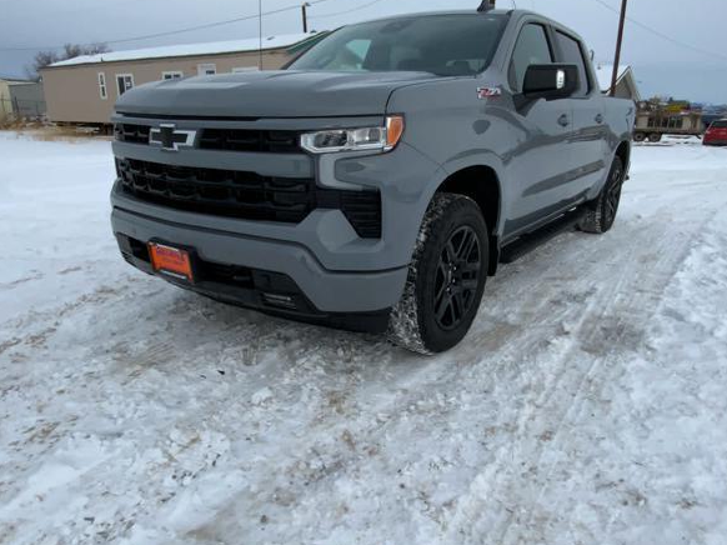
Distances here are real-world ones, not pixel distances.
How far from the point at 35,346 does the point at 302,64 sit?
2.39 metres

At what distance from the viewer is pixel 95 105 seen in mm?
27763

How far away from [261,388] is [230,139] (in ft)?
3.76

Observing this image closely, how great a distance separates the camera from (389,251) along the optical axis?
2.47 meters

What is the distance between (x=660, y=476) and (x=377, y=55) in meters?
2.85

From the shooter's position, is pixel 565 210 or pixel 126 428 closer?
pixel 126 428

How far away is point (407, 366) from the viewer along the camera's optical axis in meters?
2.95

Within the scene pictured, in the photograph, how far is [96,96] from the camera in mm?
27626

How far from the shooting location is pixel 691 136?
38846 millimetres

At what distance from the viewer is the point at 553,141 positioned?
153 inches

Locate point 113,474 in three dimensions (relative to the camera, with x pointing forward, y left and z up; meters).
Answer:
(2.11, 0.92, -0.74)

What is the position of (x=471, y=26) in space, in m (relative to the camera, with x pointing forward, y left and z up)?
(3.61, -0.68, 1.55)

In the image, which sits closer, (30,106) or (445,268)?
(445,268)

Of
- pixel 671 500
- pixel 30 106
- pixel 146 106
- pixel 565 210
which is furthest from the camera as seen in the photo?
pixel 30 106

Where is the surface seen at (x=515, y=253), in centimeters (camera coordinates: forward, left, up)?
(355, -95, 12)

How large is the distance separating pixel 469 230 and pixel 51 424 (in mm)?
2153

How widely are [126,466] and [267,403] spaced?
0.64 metres

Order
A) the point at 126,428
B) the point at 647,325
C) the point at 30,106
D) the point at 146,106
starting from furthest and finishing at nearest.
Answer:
the point at 30,106 > the point at 647,325 > the point at 146,106 > the point at 126,428

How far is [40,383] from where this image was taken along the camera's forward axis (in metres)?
2.76

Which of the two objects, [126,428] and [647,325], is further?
[647,325]

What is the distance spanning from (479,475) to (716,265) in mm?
3572

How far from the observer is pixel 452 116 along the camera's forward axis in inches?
108

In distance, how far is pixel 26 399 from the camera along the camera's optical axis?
2616 mm
